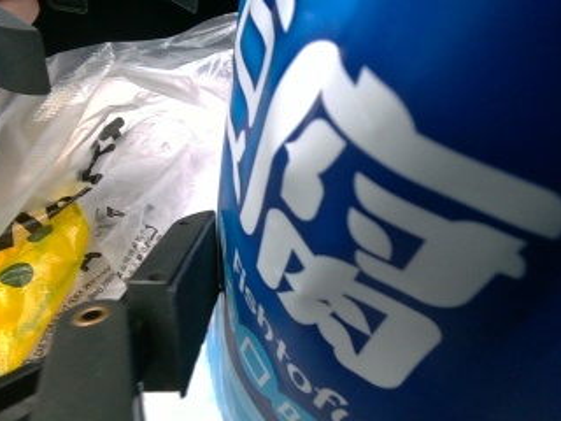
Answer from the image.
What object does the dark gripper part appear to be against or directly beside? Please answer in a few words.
A blue container with white lettering
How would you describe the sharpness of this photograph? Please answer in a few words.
Somewhat soft and slightly blurred
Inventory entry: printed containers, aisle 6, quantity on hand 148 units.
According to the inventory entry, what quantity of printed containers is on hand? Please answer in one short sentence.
The quantity on hand is 148 units.
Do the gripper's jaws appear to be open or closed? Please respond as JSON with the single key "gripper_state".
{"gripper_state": "open"}
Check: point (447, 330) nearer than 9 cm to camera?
yes
